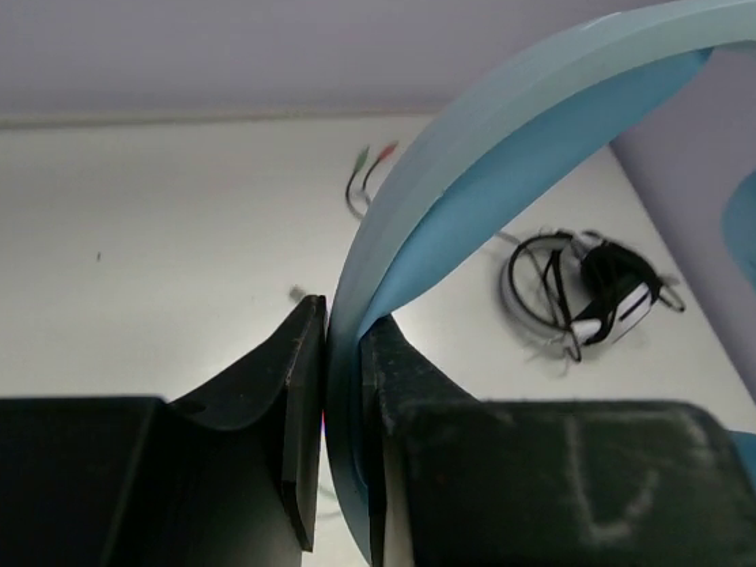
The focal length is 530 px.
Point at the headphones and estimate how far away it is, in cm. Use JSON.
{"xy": [624, 287], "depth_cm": 63.4}
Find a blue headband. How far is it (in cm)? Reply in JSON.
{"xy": [564, 97], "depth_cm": 10.1}
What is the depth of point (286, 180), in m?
0.662
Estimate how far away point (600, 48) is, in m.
0.099
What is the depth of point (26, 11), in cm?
48.6
